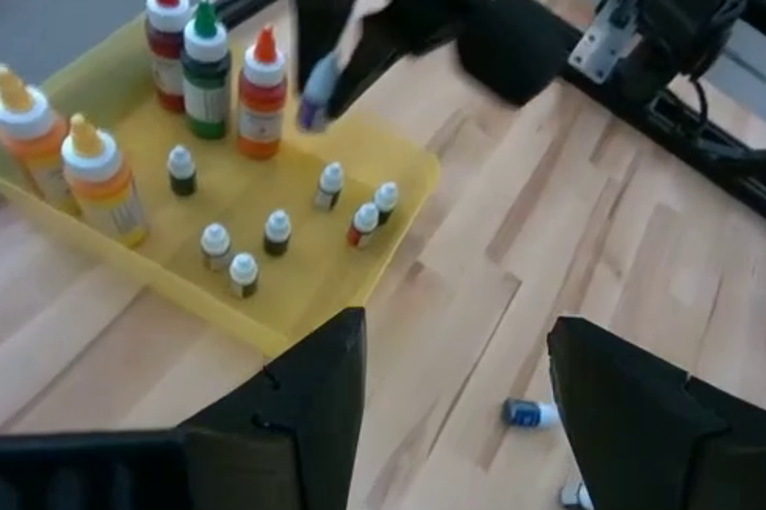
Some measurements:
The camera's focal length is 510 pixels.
Right or left — which way should the gripper go to back away from the small food coloring bottle near (32, 129)?
Answer:
right
Which vertical direction in image space increases the gripper's clearance from the small food coloring bottle near (32, 129)?
Answer:
down
Versus the white cap near (213, 237), is the small food coloring bottle near (32, 129) further right or further left in the image?
Answer:
left
What horizontal direction, left or right, takes the yellow tray near (321, 279) to the small food coloring bottle near (32, 129) in this picture?
Answer:
left
Down or up in the picture: which way must the small food coloring bottle near (32, 129) go to end up at the yellow tray near (321, 279)?
Answer:
down
